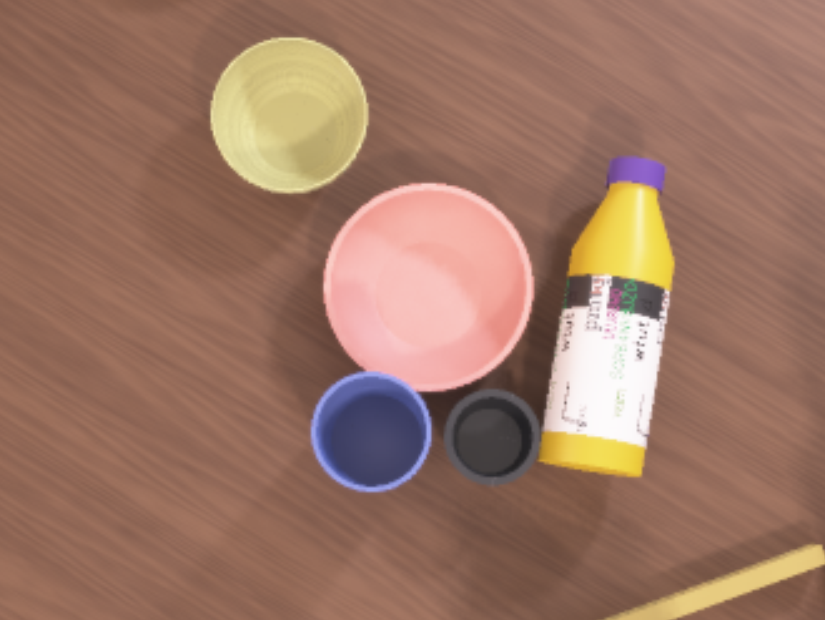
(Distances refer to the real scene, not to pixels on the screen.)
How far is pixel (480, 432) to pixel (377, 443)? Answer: Roughly 5.6 centimetres
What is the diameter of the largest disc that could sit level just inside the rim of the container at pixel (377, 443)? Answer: Roughly 5.4 centimetres
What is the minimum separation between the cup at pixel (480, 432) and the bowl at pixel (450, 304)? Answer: Roughly 0.7 centimetres
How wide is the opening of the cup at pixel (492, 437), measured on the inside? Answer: Roughly 4.2 centimetres
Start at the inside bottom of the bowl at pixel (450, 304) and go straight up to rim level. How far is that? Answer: Roughly 2.5 centimetres
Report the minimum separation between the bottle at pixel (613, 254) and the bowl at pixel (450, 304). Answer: Roughly 1.7 centimetres
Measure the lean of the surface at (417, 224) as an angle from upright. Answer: Roughly 61 deg
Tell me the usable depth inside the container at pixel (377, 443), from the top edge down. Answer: Roughly 7.4 centimetres
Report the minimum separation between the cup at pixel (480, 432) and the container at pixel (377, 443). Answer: Roughly 0.8 centimetres
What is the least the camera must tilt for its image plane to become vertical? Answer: Roughly 81 deg
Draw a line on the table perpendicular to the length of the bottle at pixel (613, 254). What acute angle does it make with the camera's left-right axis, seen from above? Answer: Roughly 13 deg
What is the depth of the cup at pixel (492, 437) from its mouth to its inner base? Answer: Roughly 3.2 centimetres
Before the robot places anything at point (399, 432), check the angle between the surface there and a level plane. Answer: Roughly 0 deg
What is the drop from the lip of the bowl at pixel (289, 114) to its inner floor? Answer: Roughly 3.4 centimetres
